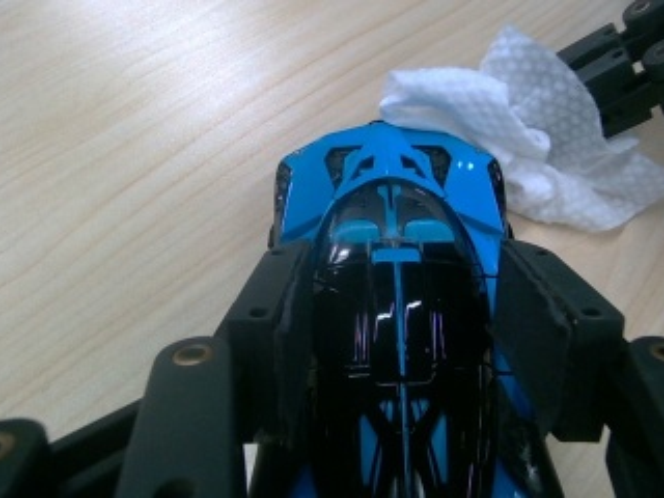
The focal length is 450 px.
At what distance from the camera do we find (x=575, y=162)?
0.136 meters

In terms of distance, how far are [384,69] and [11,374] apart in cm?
16.8

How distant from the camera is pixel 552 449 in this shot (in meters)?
0.109

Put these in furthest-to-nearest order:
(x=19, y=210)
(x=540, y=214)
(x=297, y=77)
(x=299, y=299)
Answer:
(x=297, y=77)
(x=19, y=210)
(x=540, y=214)
(x=299, y=299)

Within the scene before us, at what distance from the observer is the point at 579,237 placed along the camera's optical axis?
0.143 m

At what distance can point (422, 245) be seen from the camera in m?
0.097

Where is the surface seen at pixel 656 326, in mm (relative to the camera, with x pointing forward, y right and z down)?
(127, 97, 23)

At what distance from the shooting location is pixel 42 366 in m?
0.136

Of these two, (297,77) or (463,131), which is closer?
(463,131)

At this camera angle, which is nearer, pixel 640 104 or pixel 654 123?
pixel 640 104

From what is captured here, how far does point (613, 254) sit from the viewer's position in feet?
0.456

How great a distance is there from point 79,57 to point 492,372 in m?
0.212

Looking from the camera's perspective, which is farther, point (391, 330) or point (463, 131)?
point (463, 131)

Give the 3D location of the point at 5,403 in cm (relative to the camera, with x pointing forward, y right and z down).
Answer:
(13.2, -9.1, 4.3)

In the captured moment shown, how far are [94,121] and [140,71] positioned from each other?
0.031 meters

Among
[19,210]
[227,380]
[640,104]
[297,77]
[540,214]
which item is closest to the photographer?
[227,380]

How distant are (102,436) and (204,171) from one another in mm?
118

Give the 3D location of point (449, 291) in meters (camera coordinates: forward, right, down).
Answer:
(0.091, 0.024, 0.009)

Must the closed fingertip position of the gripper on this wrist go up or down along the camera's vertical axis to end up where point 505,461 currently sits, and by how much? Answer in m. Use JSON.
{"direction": "down", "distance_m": 0.031}

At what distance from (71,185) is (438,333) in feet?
0.478

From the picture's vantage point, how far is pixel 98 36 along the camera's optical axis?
0.209m

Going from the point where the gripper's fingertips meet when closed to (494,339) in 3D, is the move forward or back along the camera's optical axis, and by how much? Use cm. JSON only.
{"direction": "back", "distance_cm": 2.1}

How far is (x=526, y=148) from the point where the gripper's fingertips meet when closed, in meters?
0.055

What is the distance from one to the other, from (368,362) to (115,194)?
12.3cm

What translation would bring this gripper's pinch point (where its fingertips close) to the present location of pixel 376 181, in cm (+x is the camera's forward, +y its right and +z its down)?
(0.8, -0.6, -2.6)

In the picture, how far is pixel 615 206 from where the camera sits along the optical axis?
5.62 inches

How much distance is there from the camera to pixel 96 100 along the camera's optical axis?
18.9 cm
